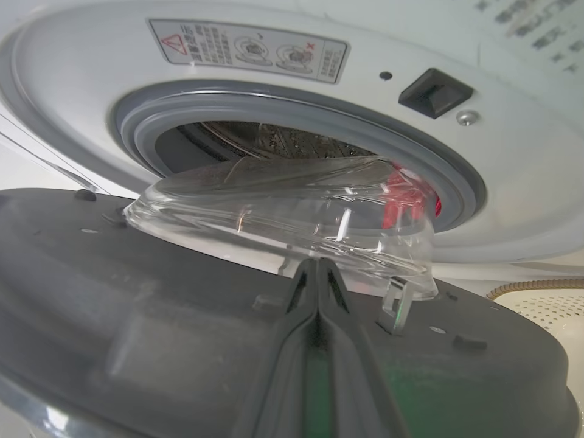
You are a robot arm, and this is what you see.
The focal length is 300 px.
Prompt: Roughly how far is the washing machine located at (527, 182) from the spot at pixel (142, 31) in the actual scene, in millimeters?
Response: distance from the washing machine located at (527, 182) to the spot at pixel (142, 31) is roughly 236 millimetres

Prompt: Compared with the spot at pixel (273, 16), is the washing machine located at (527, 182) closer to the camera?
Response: No.

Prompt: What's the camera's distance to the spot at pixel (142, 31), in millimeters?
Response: The spot at pixel (142, 31) sits 147 millimetres from the camera.

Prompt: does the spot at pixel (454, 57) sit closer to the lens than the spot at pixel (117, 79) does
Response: Yes.

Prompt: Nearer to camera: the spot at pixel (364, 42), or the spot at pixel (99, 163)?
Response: In the depth comparison of the spot at pixel (364, 42) and the spot at pixel (99, 163), the closer one is the spot at pixel (364, 42).

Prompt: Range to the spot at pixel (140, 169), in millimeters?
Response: The photo places the spot at pixel (140, 169) at a depth of 357 millimetres.

